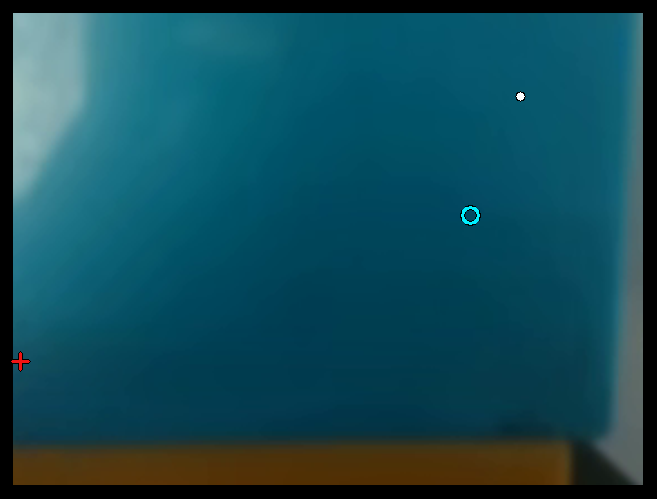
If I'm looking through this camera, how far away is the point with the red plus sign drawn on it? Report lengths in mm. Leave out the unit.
80
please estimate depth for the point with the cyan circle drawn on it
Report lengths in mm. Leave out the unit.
80
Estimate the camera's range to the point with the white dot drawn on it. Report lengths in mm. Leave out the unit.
77
